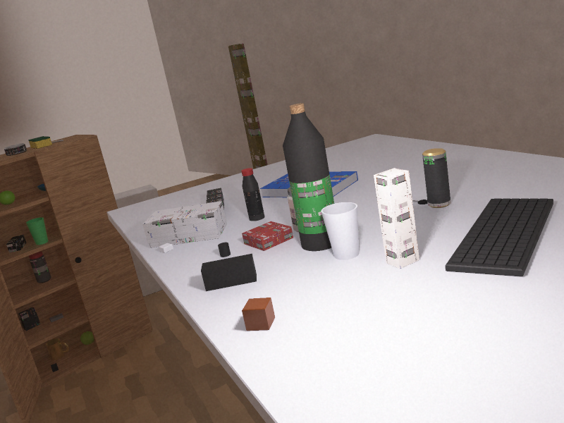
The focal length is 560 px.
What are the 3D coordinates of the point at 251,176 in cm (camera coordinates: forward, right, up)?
(146.7, -8.0, 9.1)

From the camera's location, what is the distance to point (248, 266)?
1.11 m

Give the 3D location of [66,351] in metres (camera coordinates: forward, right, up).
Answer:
(2.690, -1.032, -0.670)

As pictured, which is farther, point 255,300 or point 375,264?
point 375,264

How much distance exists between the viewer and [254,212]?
1.49 meters

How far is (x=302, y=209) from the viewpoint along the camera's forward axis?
46.94 inches

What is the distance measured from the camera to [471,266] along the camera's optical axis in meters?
0.98

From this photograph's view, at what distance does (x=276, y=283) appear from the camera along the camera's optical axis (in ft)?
3.60

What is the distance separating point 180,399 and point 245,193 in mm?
1124

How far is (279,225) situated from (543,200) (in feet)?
1.91

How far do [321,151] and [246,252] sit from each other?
299mm

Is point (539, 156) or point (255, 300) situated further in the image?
point (539, 156)

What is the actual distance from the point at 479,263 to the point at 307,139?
411 mm

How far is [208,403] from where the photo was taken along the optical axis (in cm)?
215.7

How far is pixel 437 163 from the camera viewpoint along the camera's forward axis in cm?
129.0

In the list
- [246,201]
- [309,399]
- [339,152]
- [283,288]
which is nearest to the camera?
[309,399]

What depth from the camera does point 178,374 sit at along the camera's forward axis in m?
2.39

